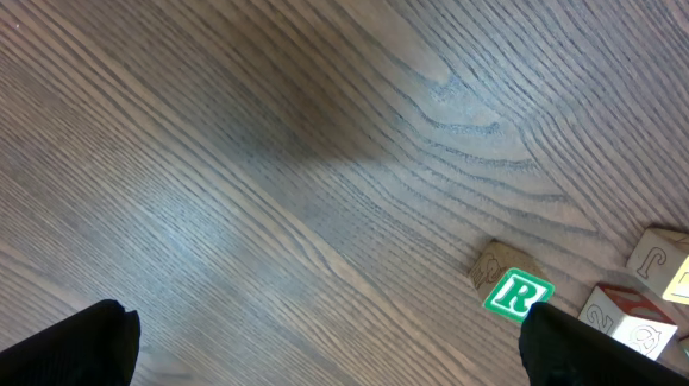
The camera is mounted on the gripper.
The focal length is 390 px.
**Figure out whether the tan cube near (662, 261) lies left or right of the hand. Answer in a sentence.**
The side of the gripper that the tan cube near (662, 261) is on is the right.

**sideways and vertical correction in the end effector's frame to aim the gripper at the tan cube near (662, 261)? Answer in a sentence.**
Aligning the claw with the tan cube near (662, 261) in the gripper's own frame takes 0.192 meters to the right and 0.057 meters down.

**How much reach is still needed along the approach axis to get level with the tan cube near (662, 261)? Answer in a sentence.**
Ignoring sideways offset, the tan cube near (662, 261) is ahead of the fingertips along the approach axis by 0.101 meters.

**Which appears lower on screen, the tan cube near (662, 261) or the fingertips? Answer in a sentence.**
The fingertips are lower in the picture.

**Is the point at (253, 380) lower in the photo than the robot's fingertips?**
Yes.

